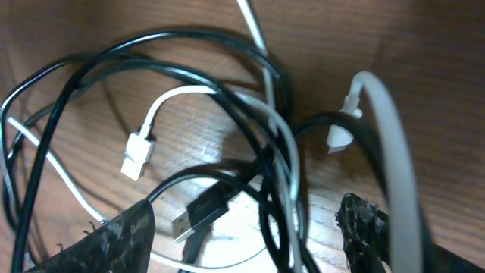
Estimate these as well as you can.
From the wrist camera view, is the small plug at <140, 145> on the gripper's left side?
Yes.
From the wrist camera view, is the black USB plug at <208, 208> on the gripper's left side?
Yes.
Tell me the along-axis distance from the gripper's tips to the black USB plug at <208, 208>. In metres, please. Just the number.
0.028
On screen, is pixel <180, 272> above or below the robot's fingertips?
Below.
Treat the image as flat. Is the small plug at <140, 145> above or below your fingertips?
Above.
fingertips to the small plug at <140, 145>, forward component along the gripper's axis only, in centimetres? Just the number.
5.4
